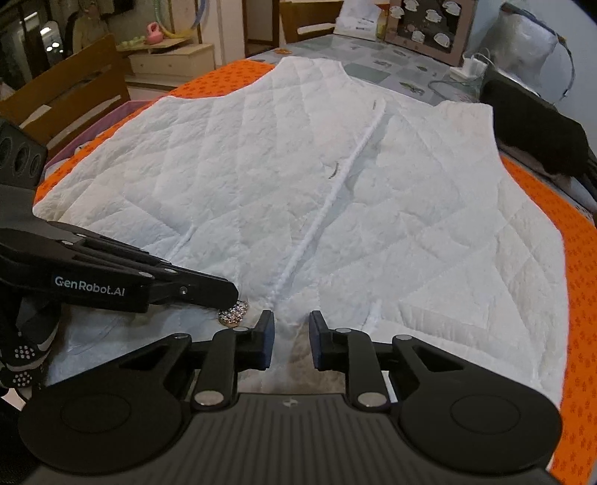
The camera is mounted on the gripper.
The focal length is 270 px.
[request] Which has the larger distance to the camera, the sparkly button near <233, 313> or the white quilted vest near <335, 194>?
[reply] the white quilted vest
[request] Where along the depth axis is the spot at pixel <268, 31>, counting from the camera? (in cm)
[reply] 284.5 cm
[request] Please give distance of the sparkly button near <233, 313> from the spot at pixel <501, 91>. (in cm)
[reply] 50.3 cm
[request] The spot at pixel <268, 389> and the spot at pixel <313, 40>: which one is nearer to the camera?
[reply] the spot at pixel <268, 389>
